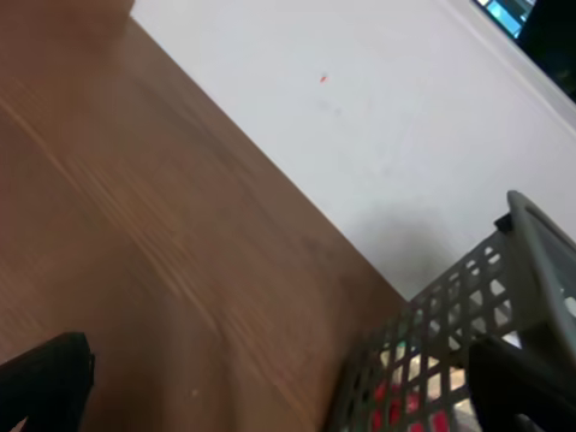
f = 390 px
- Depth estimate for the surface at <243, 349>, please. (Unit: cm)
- 42.1 cm
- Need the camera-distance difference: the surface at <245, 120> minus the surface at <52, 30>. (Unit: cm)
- 16.1 cm
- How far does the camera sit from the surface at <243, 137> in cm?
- 70.0 cm
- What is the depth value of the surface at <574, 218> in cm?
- 56.7 cm
